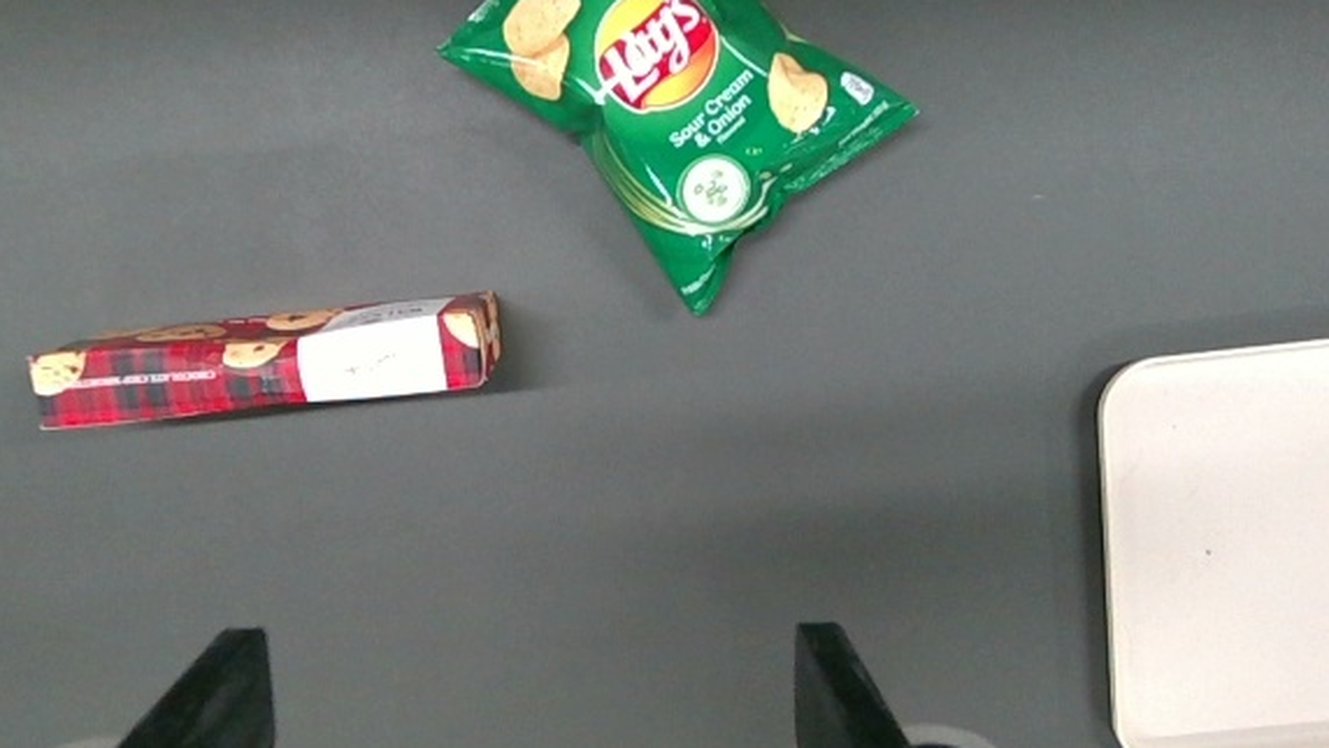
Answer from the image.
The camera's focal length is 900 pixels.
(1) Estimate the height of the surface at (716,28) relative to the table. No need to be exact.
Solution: 7 cm.
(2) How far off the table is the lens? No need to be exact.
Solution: 54 cm.
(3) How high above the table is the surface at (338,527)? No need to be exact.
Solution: 0 cm.
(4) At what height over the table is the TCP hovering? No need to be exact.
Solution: 39 cm.
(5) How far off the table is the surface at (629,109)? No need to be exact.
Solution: 7 cm.
